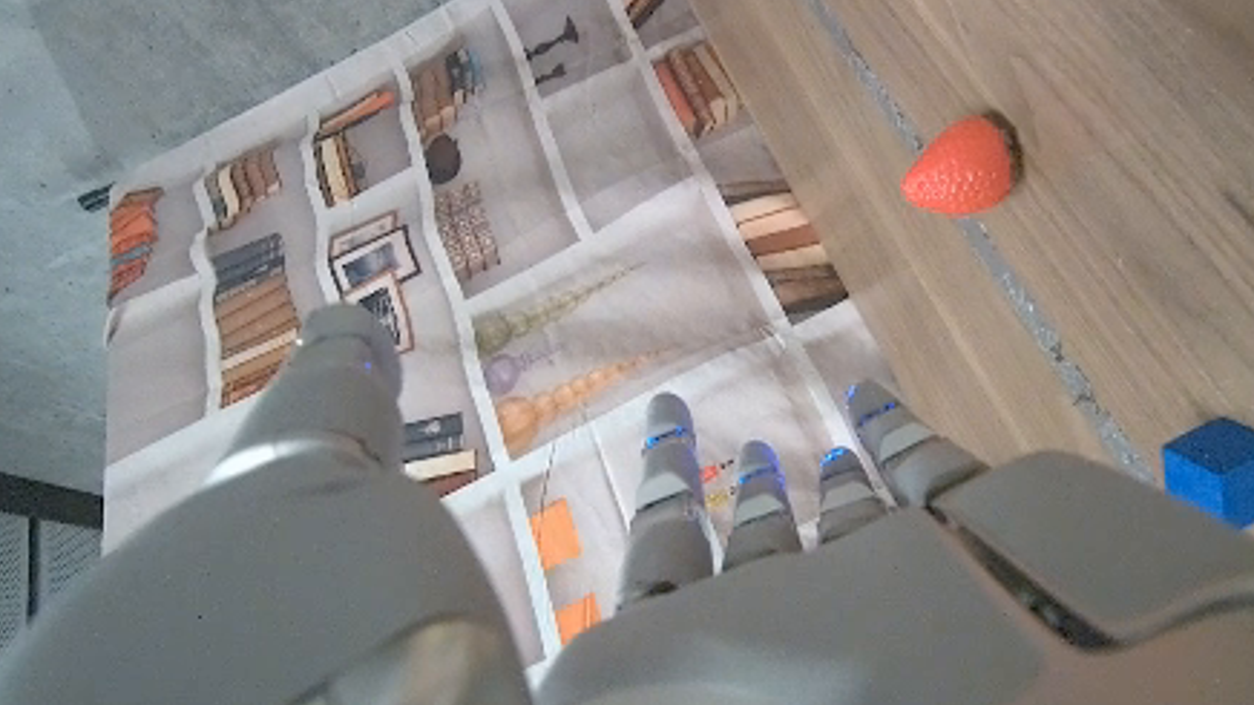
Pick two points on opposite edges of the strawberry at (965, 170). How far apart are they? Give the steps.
Real size ~ 3.7 cm
Edges: (935, 140), (996, 201)
Size in pixels = sqrt((996 - 935)**2 + (201 - 140)**2) = 86 px
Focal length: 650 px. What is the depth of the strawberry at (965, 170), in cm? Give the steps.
Depth = focal length * real size / size in pixels = 650 * 3.7 / 86 = 28.0 cm
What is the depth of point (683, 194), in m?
0.72
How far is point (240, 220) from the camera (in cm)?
83.3
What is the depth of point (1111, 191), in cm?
24.6
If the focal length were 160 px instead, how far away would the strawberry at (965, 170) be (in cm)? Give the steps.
Depth = focal length * real size / size in pixels = 160 * 3.7 / 86 = 6.9 cm
